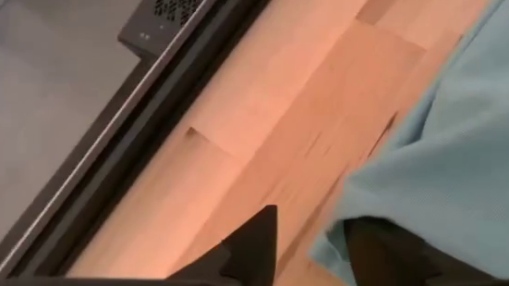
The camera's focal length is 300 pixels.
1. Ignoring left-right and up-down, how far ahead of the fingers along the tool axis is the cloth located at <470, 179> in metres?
0.016 meters
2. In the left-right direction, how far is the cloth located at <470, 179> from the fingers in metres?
Right by 0.065 meters
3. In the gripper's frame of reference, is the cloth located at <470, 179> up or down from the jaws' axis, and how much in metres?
Up by 0.009 meters
